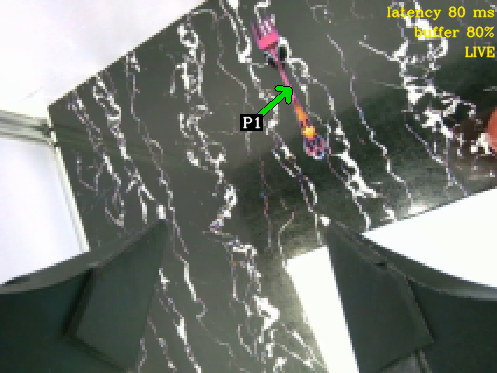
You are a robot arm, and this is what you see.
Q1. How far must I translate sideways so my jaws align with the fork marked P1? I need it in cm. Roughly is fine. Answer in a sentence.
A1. Compared with the fingertips, the fork marked P1 sits off to the side by 5 cm to the right.

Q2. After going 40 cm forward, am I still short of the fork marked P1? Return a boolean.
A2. False

